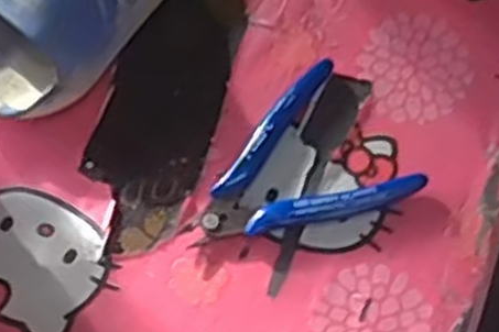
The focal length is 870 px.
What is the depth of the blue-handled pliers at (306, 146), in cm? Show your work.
Edge pixels: (203, 231), (363, 101)
Actual size across the view ≈ 10.5 cm
Size in the image = sqrt((363 - 203)^2 + (231 - 101)^2) = 206 px
Depth = focal length * actual size / size in the image = 870 * 10.5 / 206 = 44.3 cm
